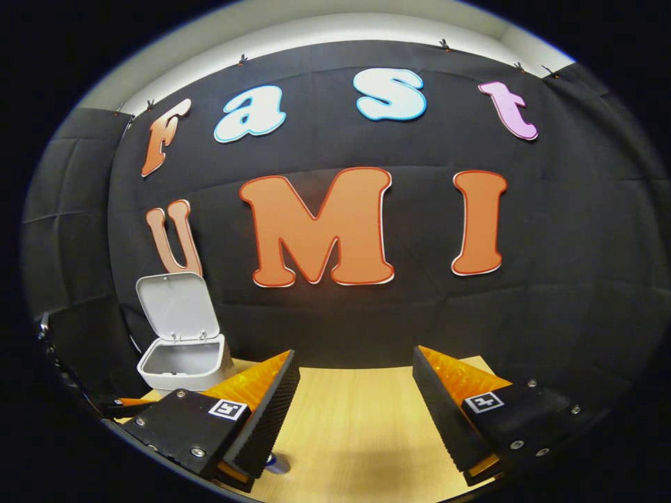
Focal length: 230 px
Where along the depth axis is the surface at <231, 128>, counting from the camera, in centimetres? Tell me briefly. Roughly 48.8 cm.
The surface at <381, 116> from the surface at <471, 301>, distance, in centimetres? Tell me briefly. My estimate is 58.4 cm.
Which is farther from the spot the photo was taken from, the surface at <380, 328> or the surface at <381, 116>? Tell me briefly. The surface at <380, 328> is deeper.
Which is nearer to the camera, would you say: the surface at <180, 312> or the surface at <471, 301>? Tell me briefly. Going with the surface at <180, 312>.
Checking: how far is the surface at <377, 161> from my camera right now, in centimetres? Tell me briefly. It's 46.2 cm away.
